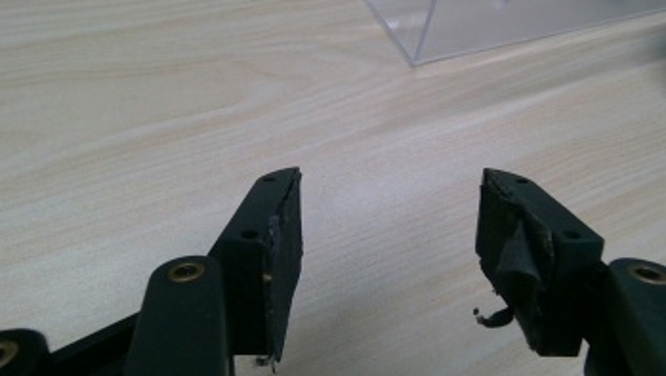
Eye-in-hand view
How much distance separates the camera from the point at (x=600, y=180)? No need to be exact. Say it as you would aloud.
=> Seventeen centimetres
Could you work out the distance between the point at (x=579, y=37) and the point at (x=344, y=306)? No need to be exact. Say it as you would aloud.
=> Twenty centimetres
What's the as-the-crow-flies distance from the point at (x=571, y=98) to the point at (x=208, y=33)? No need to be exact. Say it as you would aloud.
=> Eighteen centimetres
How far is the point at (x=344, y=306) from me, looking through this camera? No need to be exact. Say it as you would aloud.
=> Thirteen centimetres
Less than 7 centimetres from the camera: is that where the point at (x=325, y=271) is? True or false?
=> False
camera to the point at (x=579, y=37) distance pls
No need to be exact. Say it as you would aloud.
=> Twenty-two centimetres
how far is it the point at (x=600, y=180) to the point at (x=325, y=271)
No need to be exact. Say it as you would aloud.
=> Twelve centimetres
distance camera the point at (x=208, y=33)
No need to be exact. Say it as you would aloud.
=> Twenty centimetres
